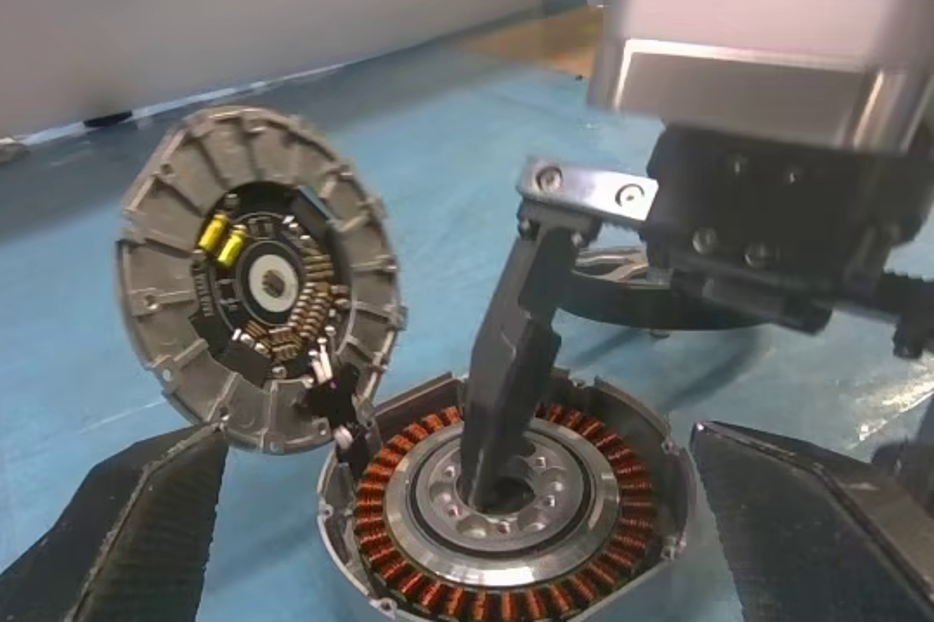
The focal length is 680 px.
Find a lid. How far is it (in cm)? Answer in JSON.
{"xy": [255, 262], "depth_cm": 17.9}
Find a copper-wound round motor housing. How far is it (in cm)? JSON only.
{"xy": [517, 596], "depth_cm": 15.1}
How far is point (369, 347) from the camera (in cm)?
20.4
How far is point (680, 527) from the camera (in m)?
0.16
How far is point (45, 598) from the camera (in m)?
0.06
